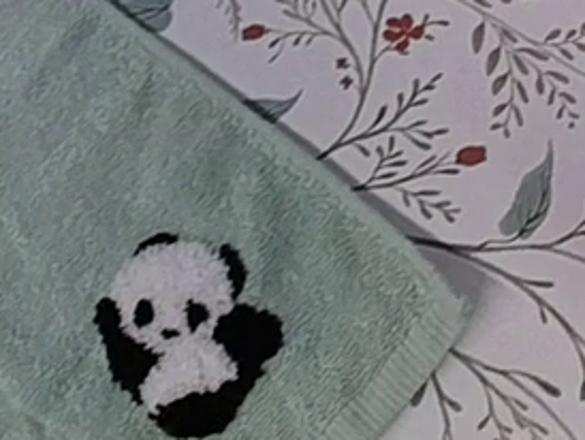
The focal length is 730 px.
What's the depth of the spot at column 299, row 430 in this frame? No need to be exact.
223 mm
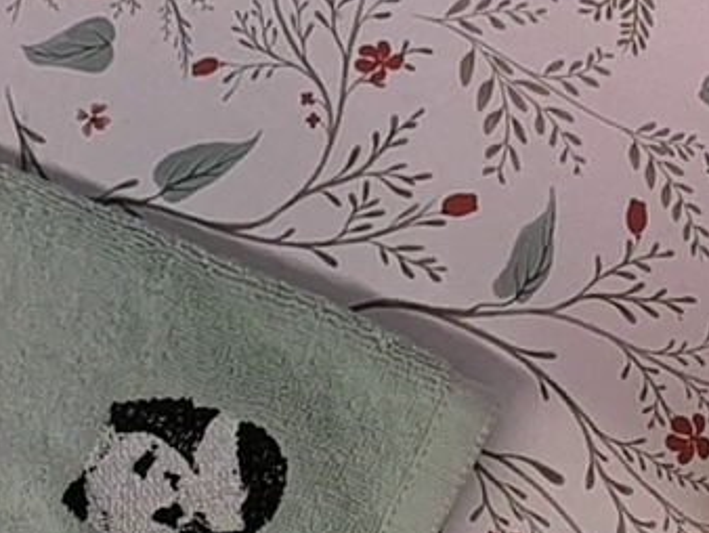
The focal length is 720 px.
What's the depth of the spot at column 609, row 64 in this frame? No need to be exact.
195 mm
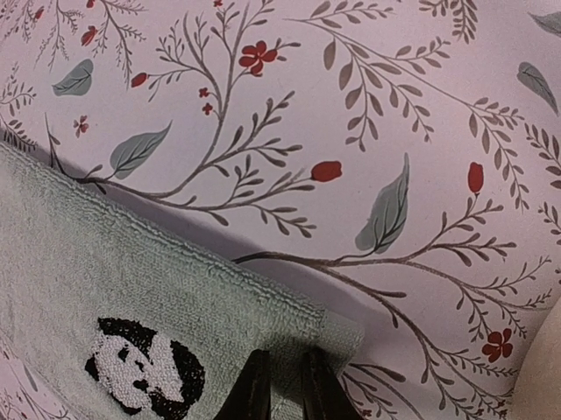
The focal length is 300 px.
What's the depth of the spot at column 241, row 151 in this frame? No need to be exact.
98 mm
